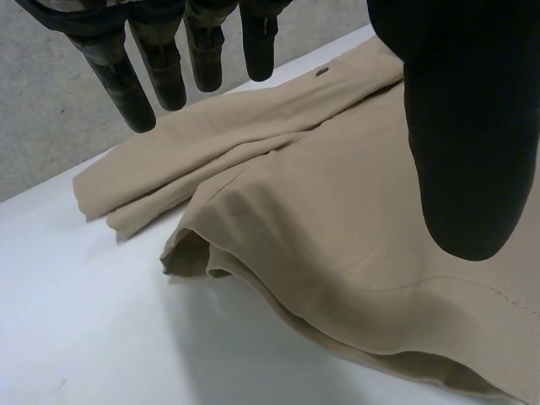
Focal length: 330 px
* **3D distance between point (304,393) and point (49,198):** 51.4 cm.
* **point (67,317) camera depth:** 24.3 cm.
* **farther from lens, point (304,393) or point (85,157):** Point (85,157).
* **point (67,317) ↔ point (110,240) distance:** 9.2 cm.
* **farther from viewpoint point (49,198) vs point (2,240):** Point (49,198).
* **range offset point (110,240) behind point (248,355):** 15.1 cm.
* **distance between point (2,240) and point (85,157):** 28.2 cm.
